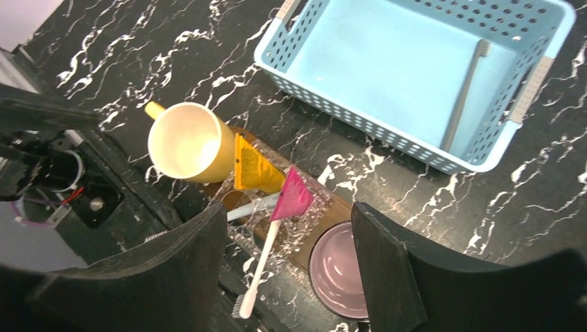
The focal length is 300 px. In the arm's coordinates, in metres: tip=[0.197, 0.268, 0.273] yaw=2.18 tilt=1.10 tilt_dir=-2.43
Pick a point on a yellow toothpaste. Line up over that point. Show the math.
Yellow toothpaste: pixel (257, 176)
Spot straight below the gripper: (318, 221)
Error right in the image ≈ -0.050 m
Error up in the image ≈ 0.040 m
Image right, in the arm's axes = (cos(yaw), sin(yaw)) = (cos(2.18), sin(2.18)) = (-0.572, 0.820)
Image up, in the arm's axes = (-sin(yaw), cos(yaw)) = (-0.820, -0.572)
Move = error right · image right + error up · image up = -0.050 · (-0.572, 0.820) + 0.040 · (-0.820, -0.572) = (-0.004, -0.064) m
Target = tip + move = (0.197, 0.268) + (-0.004, -0.064) = (0.193, 0.204) m
Length of the move = √((-0.004)² + (-0.064)²) = 0.064 m
Already lined up (within 0.02 m)? 0.064 ≥ 0.02, so no
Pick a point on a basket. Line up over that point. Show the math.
Basket: pixel (369, 57)
Spot straight below the gripper: (318, 221)
Error right in the image ≈ 0.070 m
Error up in the image ≈ 0.233 m
Image right, in the arm's axes = (cos(yaw), sin(yaw)) = (cos(2.18), sin(2.18)) = (-0.572, 0.820)
Image up, in the arm's axes = (-sin(yaw), cos(yaw)) = (-0.820, -0.572)
Move = error right · image right + error up · image up = 0.070 · (-0.572, 0.820) + 0.233 · (-0.820, -0.572) = (-0.231, -0.076) m
Target = tip + move = (0.197, 0.268) + (-0.231, -0.076) = (-0.034, 0.192) m
Length of the move = √((-0.231)² + (-0.076)²) = 0.243 m
Already lined up (within 0.02 m)? 0.243 ≥ 0.02, so no
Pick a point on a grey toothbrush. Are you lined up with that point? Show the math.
Grey toothbrush: pixel (484, 45)
Spot straight below the gripper: (318, 221)
Error right in the image ≈ 0.219 m
Error up in the image ≈ 0.231 m
Image right, in the arm's axes = (cos(yaw), sin(yaw)) = (cos(2.18), sin(2.18)) = (-0.572, 0.820)
Image up, in the arm's axes = (-sin(yaw), cos(yaw)) = (-0.820, -0.572)
Move = error right · image right + error up · image up = 0.219 · (-0.572, 0.820) + 0.231 · (-0.820, -0.572) = (-0.315, 0.047) m
Target = tip + move = (0.197, 0.268) + (-0.315, 0.047) = (-0.118, 0.315) m
Length of the move = √((-0.315)² + 0.047²) = 0.318 m
Lined up (within 0.02 m)? 0.318 ≥ 0.02, so no
